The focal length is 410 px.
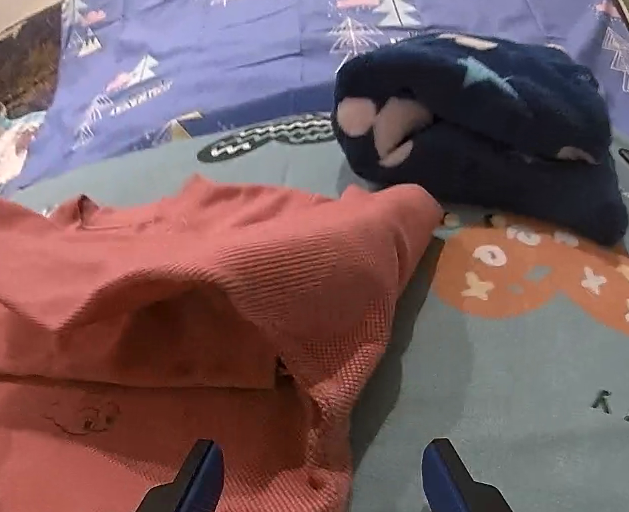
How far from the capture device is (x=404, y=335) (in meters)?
0.172

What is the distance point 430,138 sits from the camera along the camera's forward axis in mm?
245

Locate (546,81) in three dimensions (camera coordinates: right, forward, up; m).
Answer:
(0.142, 0.215, 0.118)

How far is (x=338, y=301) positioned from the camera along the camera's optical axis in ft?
0.447

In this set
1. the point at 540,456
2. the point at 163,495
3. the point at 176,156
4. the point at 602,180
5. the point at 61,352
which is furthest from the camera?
the point at 176,156

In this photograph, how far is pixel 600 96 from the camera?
199 millimetres

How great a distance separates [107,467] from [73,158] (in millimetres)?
765

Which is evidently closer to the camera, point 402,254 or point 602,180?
point 402,254

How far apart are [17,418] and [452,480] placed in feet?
0.666

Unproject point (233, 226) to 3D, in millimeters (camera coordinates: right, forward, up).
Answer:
(-50, 253, 19)

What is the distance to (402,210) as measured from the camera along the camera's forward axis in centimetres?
18.4

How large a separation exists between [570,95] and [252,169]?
0.790 feet

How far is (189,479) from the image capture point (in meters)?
0.085

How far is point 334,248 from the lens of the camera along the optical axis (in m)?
0.137

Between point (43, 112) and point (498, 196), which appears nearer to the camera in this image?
point (498, 196)

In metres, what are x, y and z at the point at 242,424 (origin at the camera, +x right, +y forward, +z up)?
(-0.027, 0.142, -0.061)

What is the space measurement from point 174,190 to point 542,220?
276 mm

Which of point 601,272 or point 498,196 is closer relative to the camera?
point 601,272

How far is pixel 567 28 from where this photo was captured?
668mm

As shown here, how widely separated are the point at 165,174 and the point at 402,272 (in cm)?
27.2

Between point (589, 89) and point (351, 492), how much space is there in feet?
0.854

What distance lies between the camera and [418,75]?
9.00 inches

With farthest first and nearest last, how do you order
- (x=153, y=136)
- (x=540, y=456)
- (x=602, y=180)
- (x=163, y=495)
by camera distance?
(x=153, y=136) > (x=602, y=180) > (x=540, y=456) > (x=163, y=495)
